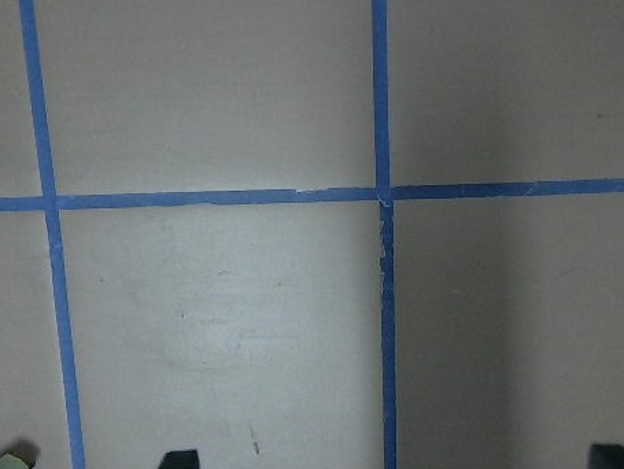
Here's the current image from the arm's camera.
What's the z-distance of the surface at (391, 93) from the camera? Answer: 0.436 m
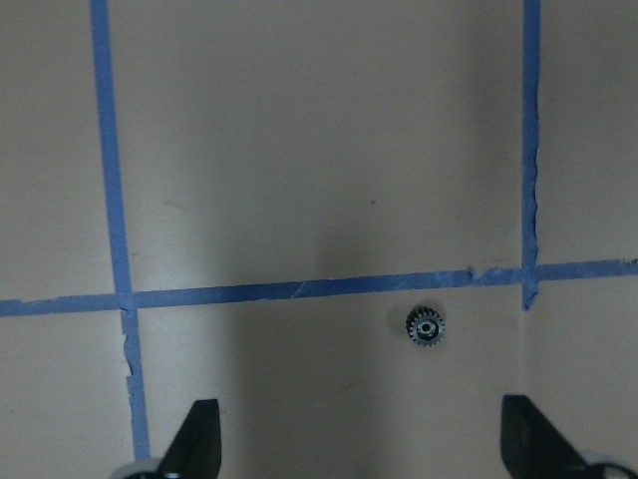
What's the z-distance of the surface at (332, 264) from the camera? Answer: 0.259 m
